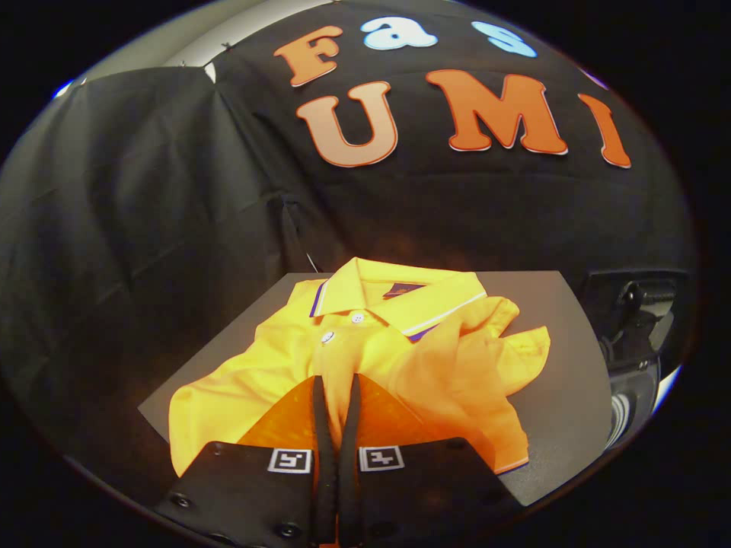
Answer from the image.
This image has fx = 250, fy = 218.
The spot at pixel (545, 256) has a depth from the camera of 635 millimeters.
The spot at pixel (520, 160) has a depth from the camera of 507 millimeters.
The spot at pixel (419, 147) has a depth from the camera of 590 millimeters.
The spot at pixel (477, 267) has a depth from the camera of 755 millimeters.
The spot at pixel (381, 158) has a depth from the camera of 644 millimeters.
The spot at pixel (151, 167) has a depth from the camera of 381 millimeters.
